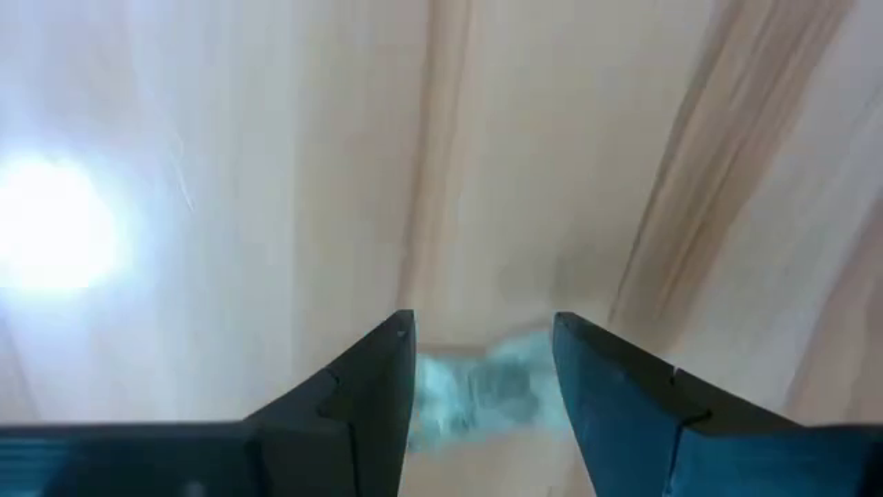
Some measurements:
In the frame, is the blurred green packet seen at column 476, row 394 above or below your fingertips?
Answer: below
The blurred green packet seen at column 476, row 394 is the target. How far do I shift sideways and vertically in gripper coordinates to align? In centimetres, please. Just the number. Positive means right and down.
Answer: (-0.1, 2.8)
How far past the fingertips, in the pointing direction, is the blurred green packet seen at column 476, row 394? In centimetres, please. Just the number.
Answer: 1.2
